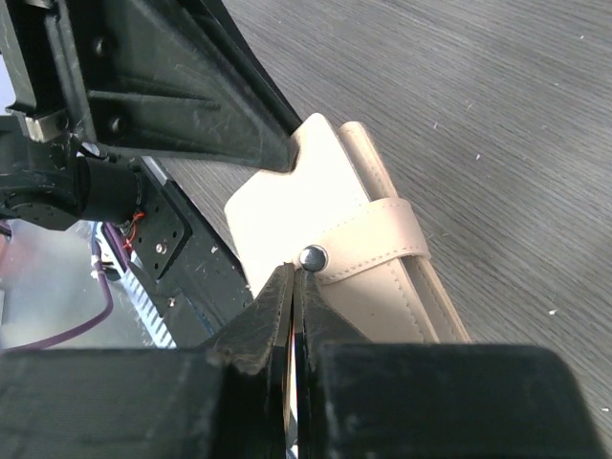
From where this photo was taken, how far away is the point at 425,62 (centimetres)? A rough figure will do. It's 27 centimetres away.
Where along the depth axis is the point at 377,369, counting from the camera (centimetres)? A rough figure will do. The point at 377,369 sits about 3 centimetres away.
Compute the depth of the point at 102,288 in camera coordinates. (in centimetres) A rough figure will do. Approximately 44 centimetres.
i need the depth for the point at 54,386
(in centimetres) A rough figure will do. I'd estimate 3 centimetres.
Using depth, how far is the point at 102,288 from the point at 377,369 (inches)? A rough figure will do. ~19 inches
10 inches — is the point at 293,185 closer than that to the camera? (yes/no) Yes
